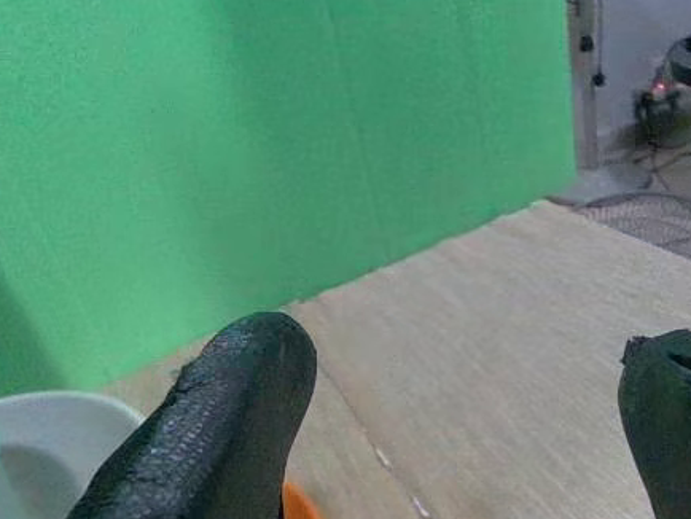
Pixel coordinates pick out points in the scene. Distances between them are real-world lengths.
[INFO] range pixel (23, 101) to pixel (161, 311): 13.6 cm
[INFO] range pixel (45, 77) to pixel (5, 182): 5.8 cm
[INFO] range pixel (266, 347) to pixel (13, 199): 32.8 cm
